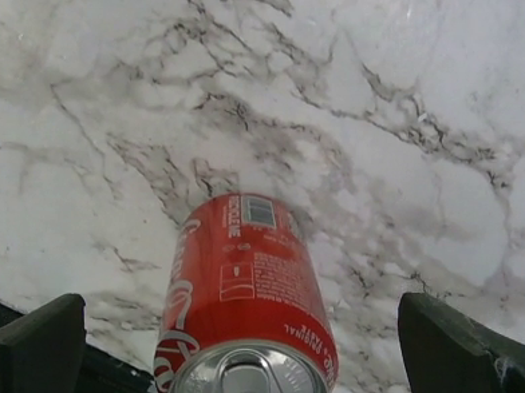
how far the red cola beverage can from gripper fingers
I need it in cm. Tell me briefly.
Answer:
About 2.7 centimetres.
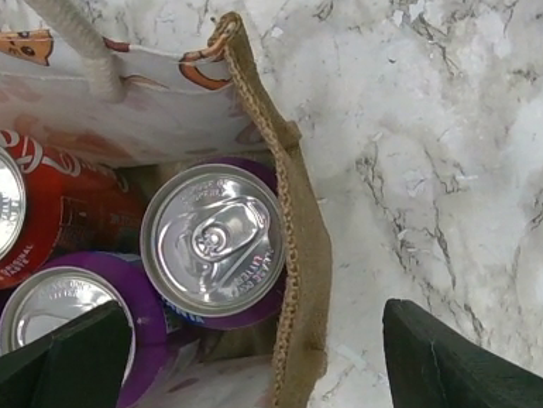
how far the purple Fanta can located at <212, 226> from gripper fingers
I need it in cm. Tell me briefly.
Answer:
About 5.5 centimetres.
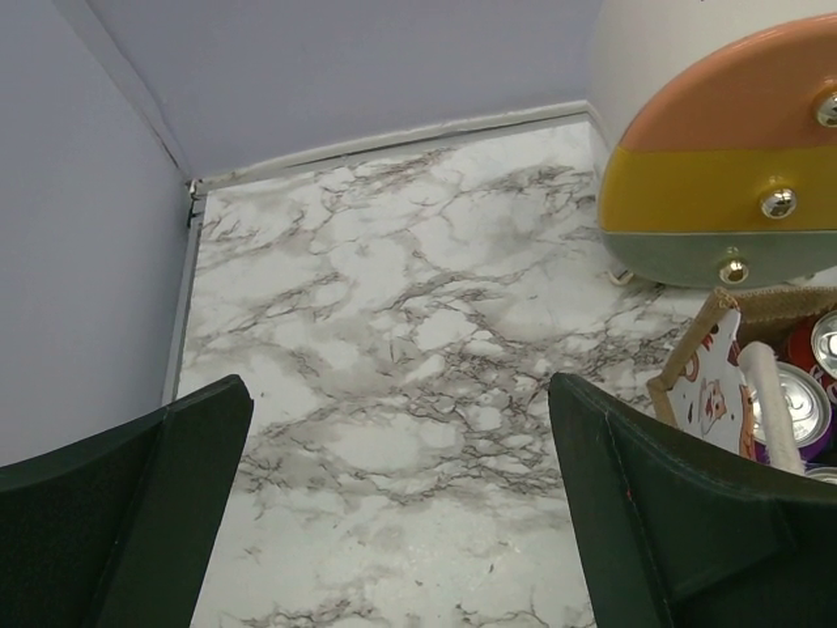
how far the red cola beverage can located at <812, 343> from gripper fingers
I need it in cm. Tell me briefly.
Answer:
About 29.9 centimetres.
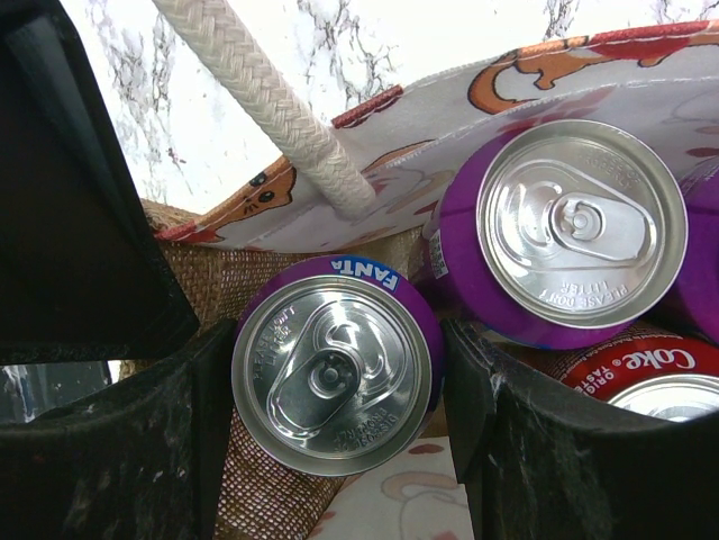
how far the purple can located at <338, 359> from gripper fingers
I need it in cm. Tell me briefly.
Answer:
About 3.4 centimetres.
